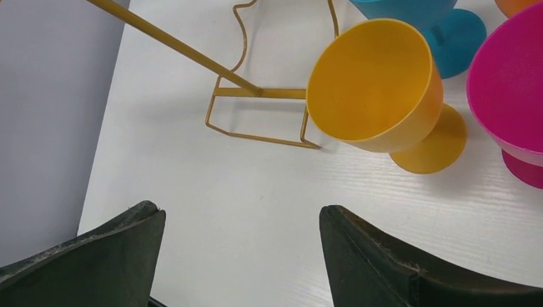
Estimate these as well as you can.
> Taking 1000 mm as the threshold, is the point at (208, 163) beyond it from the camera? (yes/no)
no
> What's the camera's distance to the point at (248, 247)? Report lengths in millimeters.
I'd say 468 mm.
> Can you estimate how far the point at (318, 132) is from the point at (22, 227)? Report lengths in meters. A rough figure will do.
approx 0.63 m
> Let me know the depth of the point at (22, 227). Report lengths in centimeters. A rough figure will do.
It's about 68 cm away.
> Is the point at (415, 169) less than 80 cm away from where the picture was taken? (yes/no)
yes
